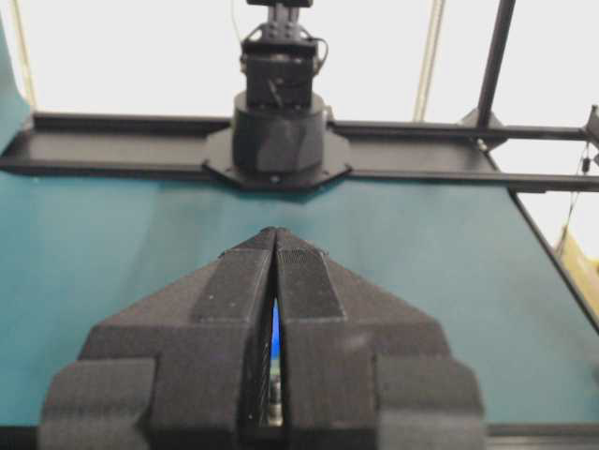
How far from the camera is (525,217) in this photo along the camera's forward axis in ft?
2.236

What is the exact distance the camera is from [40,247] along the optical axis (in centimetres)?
61.6

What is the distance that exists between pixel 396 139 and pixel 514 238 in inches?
11.33

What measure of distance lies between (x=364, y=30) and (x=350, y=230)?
628 millimetres

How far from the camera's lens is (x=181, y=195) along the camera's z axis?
0.719 m

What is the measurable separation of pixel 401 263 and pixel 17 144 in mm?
577

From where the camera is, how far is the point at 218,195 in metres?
0.721

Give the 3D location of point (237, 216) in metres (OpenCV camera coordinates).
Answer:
(-0.058, -0.006, 0.677)

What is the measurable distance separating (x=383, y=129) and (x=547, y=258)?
0.358 metres

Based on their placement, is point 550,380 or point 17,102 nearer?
point 550,380

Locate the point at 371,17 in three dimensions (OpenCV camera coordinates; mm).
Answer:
(157, -388, 1133)

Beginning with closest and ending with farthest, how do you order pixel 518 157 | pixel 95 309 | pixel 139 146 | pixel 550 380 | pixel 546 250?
pixel 550 380, pixel 95 309, pixel 546 250, pixel 139 146, pixel 518 157

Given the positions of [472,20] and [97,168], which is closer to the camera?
[97,168]

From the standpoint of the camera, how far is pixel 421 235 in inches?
25.43

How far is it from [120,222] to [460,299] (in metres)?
0.370

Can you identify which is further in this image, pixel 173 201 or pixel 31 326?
pixel 173 201

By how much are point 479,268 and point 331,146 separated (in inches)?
11.63

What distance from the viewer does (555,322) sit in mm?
523

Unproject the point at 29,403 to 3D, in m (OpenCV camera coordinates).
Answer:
(-0.190, 0.134, 0.435)

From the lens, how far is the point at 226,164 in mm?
747

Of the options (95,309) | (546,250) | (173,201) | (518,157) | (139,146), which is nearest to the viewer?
(95,309)

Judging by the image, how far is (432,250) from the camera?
0.621 m

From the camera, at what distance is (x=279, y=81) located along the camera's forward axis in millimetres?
645
